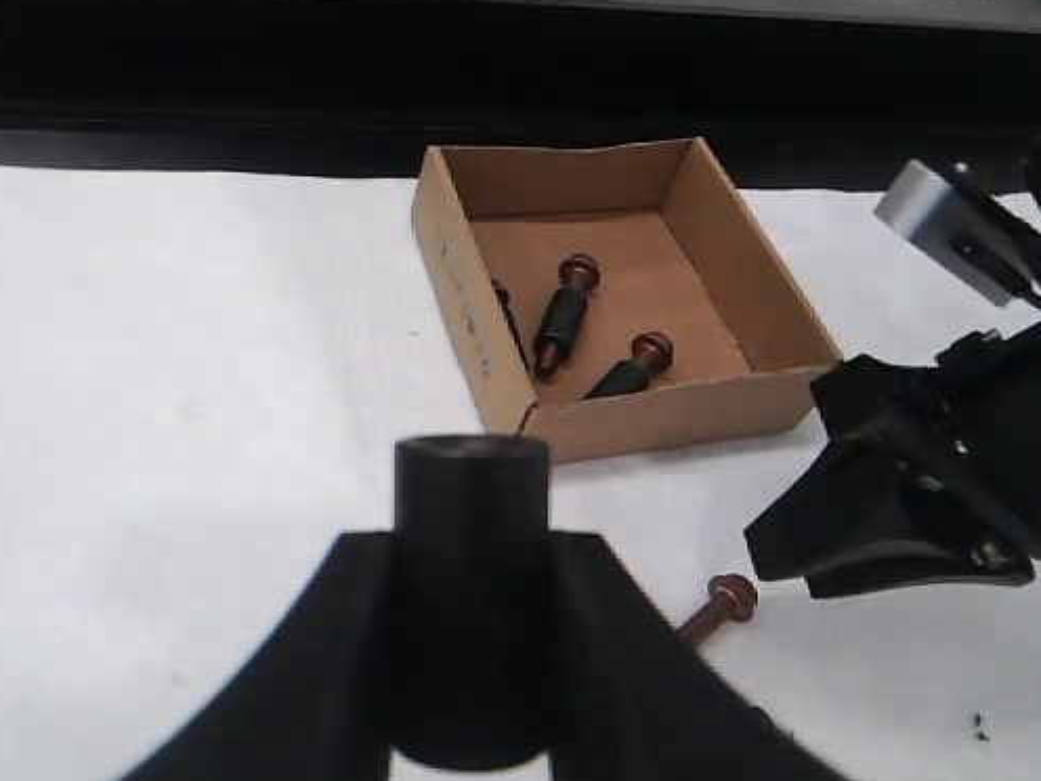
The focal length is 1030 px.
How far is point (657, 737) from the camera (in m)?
0.076
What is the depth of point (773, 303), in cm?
47.6
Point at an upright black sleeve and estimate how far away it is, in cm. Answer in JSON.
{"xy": [469, 496], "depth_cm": 10.7}
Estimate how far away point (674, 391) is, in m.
0.413
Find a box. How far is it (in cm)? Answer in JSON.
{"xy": [678, 412], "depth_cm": 42.8}
